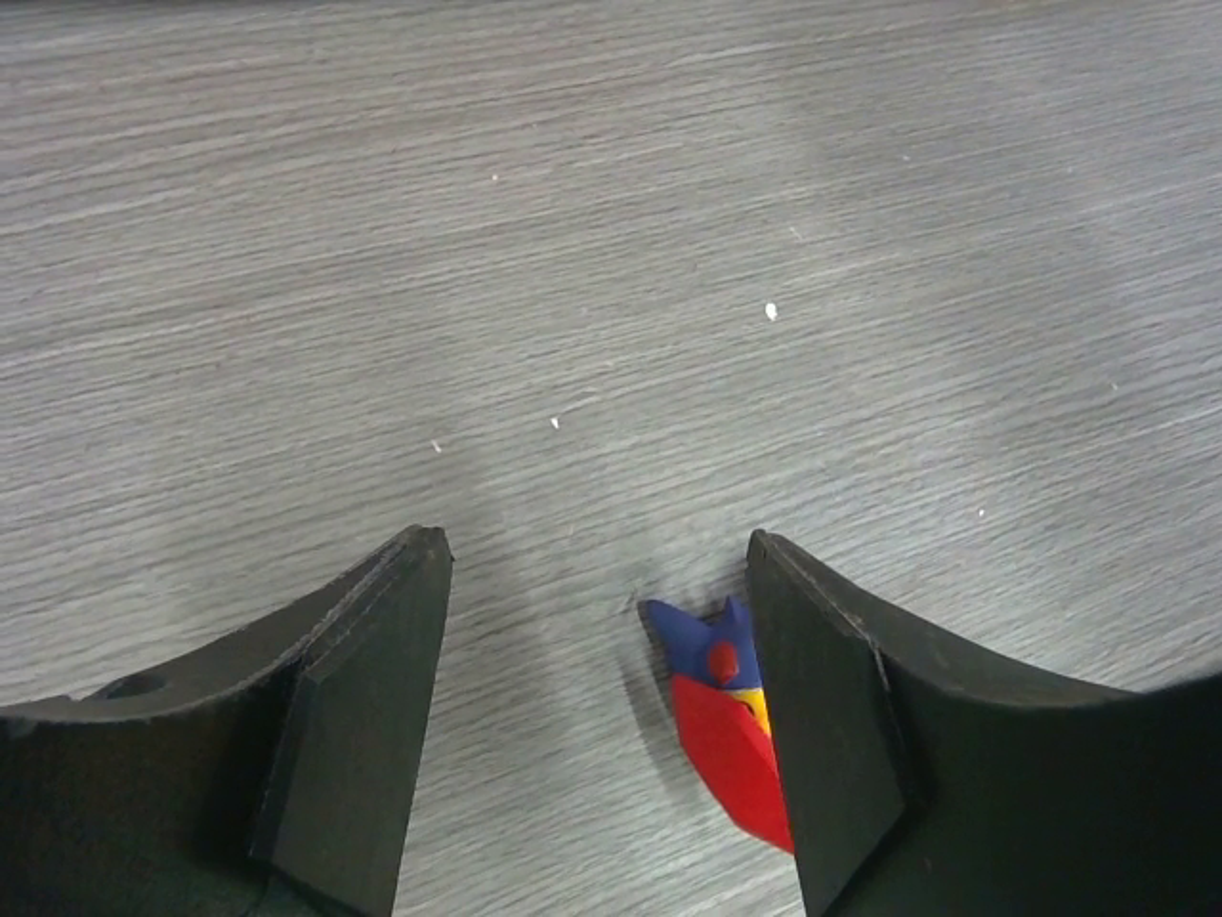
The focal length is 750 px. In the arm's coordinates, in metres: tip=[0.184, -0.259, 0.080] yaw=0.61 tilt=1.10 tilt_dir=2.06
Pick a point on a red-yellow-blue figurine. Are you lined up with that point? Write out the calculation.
Red-yellow-blue figurine: pixel (711, 658)
Where the gripper would land, going straight down: (544, 575)
Offset right in the picture ≈ 0.041 m
Offset up in the picture ≈ -0.023 m
Picture right, in the arm's axes = (cos(yaw), sin(yaw)) = (cos(0.61), sin(0.61)) = (0.820, 0.573)
Picture up, in the arm's axes = (-sin(yaw), cos(yaw)) = (-0.573, 0.820)
Move = offset right × picture right + offset up × picture up = 0.041 × (0.820, 0.573) + (-0.023) × (-0.573, 0.820) = (0.047, 0.005) m
Goal = tip + move = (0.184, -0.259) + (0.047, 0.005) = (0.231, -0.254) m
Length of the move = √(0.047² + 0.005²) = 0.047 m
Lined up (within 0.02 m)? 0.047 ≥ 0.02, so no
